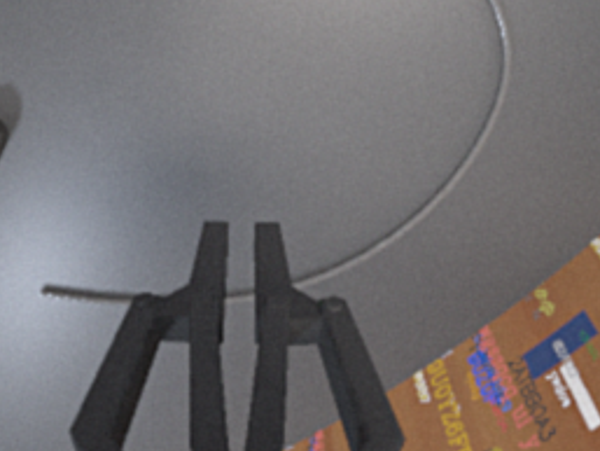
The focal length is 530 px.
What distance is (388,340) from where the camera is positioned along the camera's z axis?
37.0cm

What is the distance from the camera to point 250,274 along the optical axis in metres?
0.324

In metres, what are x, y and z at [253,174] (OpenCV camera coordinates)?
(-0.025, -0.028, 0.284)

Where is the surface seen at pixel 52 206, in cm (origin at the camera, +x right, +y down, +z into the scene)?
(-14.3, -0.8, 28.6)

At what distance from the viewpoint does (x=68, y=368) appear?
1.211ft

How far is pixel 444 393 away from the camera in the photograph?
2.300 ft

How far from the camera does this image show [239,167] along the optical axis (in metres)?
0.281

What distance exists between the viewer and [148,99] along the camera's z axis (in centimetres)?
25.4

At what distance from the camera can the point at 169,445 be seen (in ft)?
1.423

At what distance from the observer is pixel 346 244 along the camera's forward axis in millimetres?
317

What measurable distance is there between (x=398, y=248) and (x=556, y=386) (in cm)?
40.4

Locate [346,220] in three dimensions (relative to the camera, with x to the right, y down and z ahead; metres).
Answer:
(0.027, -0.003, 0.307)

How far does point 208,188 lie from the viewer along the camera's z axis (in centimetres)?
28.7
